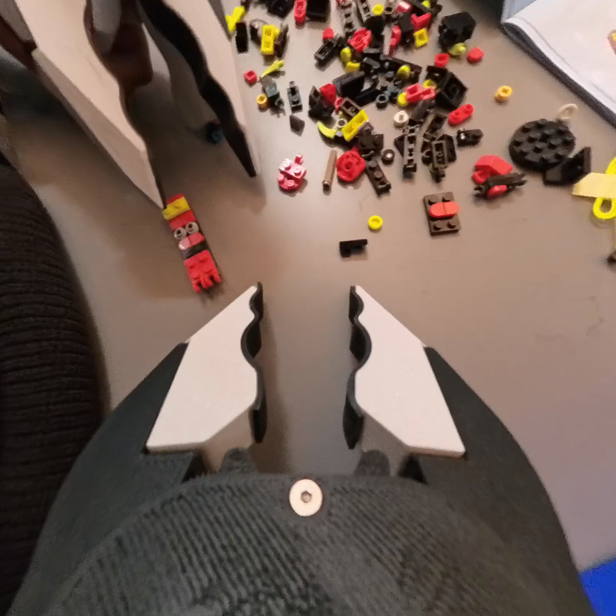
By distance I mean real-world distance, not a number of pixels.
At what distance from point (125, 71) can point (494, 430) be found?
0.261m

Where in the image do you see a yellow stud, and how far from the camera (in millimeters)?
(375, 222), 164 millimeters

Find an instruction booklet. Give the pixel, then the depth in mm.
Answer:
(578, 58), 167 mm

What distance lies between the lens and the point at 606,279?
14.4 cm

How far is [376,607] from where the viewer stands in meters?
0.038

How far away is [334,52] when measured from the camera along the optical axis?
7.45 inches

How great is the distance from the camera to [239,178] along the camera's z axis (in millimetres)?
180

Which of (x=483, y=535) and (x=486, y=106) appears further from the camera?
(x=486, y=106)

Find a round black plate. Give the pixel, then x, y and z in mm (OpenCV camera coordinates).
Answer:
(543, 145), at (134, -92, 155)

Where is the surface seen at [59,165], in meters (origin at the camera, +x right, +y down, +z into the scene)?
(-0.181, -0.104, 0.197)

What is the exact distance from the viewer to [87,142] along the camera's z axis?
0.653 feet

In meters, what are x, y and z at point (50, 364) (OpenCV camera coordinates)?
(-0.139, 0.030, 0.145)

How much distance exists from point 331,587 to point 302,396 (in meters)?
0.109

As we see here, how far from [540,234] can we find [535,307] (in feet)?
0.141

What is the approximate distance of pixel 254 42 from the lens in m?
0.202

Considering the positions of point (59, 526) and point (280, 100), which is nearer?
point (59, 526)

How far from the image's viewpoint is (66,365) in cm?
15.0

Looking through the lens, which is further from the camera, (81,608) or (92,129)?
(92,129)

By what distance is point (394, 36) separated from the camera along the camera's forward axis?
0.598 feet

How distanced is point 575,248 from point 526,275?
0.030 metres

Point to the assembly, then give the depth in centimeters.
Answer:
(191, 243), 16.7 centimeters

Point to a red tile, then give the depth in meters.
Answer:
[441, 213], 0.155 meters
